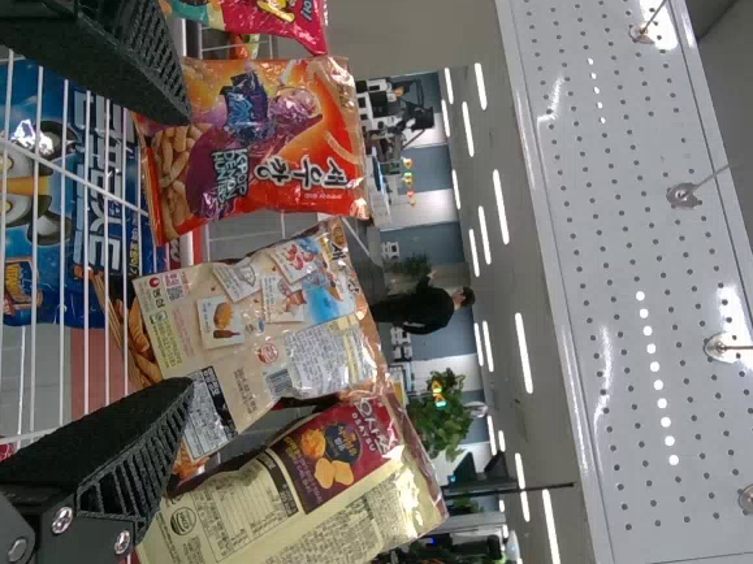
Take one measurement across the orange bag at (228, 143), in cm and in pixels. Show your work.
True size ~ 19.9 cm
Opposite edges: (143, 154), (359, 127)
Apparent size = sqrt((359 - 143)**2 + (154 - 127)**2) = 218 px
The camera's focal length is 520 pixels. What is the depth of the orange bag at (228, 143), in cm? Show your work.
Depth = focal length * true size / apparent size = 520 * 19.9 / 218 = 47.5 cm
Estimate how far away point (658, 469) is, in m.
0.439
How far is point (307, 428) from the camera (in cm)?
42.1
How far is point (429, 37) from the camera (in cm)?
229.9
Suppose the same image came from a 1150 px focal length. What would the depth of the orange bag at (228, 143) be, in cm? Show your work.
Depth = focal length * true size / apparent size = 1150 * 19.9 / 218 = 105.0 cm
